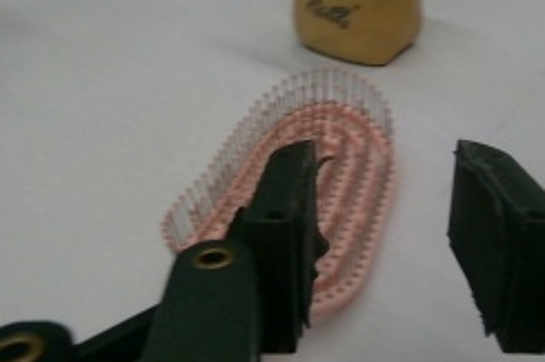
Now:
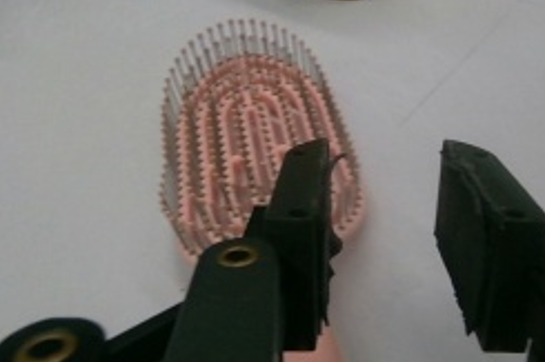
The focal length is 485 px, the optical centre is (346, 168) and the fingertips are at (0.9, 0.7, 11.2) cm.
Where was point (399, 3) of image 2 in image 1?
[424, 72]
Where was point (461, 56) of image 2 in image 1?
[493, 128]
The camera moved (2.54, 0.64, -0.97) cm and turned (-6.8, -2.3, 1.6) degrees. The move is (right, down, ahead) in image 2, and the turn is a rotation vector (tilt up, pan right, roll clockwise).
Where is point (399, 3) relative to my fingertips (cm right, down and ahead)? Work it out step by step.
Same point in image 1: (424, 72)
Lens distortion: small
With the camera's turn undone = (424, 72) rotated by (6.8, 2.3, -1.6) degrees = (443, 7)
Parallax in x = 443 - 399 = 44 px
Pixels from centre = 443 - 346 = 97 px
Depth = (focal length * move right - pixels from centre * move ahead) / parallax = (485 * 2.54 - 97 * (-0.97)) / 44 = (1231.9 - (-94.09)) / 44 = 1325.99 / 44 = 30.1 cm
Right of the camera = (x - centre x) * depth / focal length = (399 - 346) * 30.1 / 485 = 3.3 cm
Down from the camera = (y - centre y) * depth / focal length = (3 - 168) * 30.1 / 485 = -10.2 cm
Offset = (right, down, depth) - fingertips = (3.3, -10.2, 30.1) - (0.9, 0.7, 11.2) = (2.4, -10.9, 18.9) cm
If I closed now, would that point be between the fingertips? no
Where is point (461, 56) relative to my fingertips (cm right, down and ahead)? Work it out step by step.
Same point in image 1: (493, 128)
Lens distortion: small
With the camera's turn undone = (493, 128) rotated by (6.8, 2.3, -1.6) degrees = (515, 64)
Parallax in x = 515 - 461 = 54 px
Pixels from centre = 515 - 346 = 169 px
Depth = (focal length * move right - pixels from centre * move ahead) / parallax = (485 * 2.54 - 169 * (-0.97)) / 54 = (1231.9 - (-163.93)) / 54 = 1395.83 / 54 = 25.8 cm
Right of the camera = (x - centre x) * depth / focal length = (461 - 346) * 25.8 / 485 = 6.1 cm
Down from the camera = (y - centre y) * depth / focal length = (56 - 168) * 25.8 / 485 = -6.0 cm
Offset = (right, down, depth) - fingertips = (6.1, -6.0, 25.8) - (0.9, 0.7, 11.2) = (5.2, -6.7, 14.6) cm
If I closed now, would that point be between the fingertips? no
